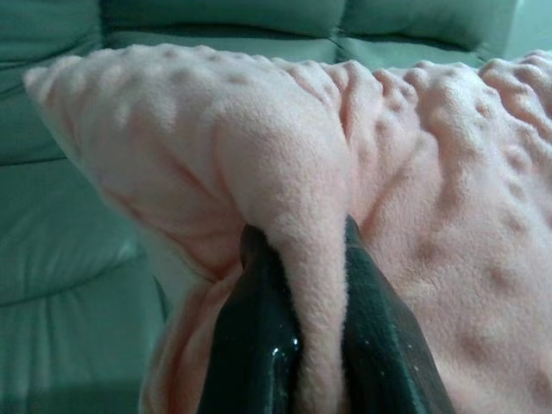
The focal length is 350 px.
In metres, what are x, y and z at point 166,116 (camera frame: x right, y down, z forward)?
(-0.035, -0.028, 0.107)

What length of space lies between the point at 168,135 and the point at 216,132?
0.075 feet

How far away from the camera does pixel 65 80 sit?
0.14 m

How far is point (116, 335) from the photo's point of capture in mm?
462

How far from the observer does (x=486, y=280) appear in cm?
9.5

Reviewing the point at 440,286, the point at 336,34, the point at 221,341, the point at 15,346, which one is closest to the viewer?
the point at 221,341

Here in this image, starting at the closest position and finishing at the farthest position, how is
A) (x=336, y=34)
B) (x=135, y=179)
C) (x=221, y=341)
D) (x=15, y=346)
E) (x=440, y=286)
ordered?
(x=221, y=341) < (x=440, y=286) < (x=135, y=179) < (x=15, y=346) < (x=336, y=34)

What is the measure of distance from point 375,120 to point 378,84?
0.03 m

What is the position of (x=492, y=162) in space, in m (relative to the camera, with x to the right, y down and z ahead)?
(0.075, -0.016, 0.124)

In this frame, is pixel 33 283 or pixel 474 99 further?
pixel 33 283

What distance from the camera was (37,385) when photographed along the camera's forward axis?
1.340 feet

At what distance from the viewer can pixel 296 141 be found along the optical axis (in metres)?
0.07

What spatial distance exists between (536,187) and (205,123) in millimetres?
112

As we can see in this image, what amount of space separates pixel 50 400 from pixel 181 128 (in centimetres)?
45.7

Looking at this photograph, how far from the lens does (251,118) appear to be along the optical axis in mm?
81

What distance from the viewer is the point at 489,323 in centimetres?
8.8

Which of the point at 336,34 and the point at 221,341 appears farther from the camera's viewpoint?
the point at 336,34

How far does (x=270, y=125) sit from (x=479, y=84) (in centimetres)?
13.2

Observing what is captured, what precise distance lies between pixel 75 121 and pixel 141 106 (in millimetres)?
40

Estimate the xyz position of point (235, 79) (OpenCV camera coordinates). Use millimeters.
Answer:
(-13, -37, 102)

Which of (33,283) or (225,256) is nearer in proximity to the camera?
(225,256)

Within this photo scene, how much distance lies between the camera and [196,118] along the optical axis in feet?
0.32

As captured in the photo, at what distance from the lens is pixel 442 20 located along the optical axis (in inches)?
36.01
